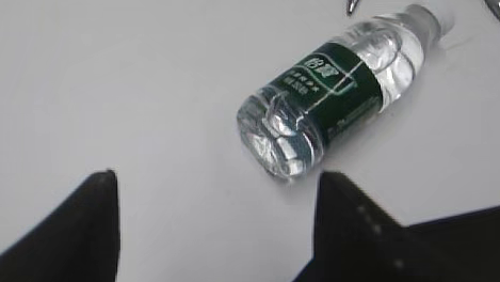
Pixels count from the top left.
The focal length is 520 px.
**To retreat from the bottle near (345, 82), should a gripper at the image's centre head left or right in the picture?**
left

**Pushing the bottle near (345, 82) leftward: does that bring it nearer the image centre?**
yes

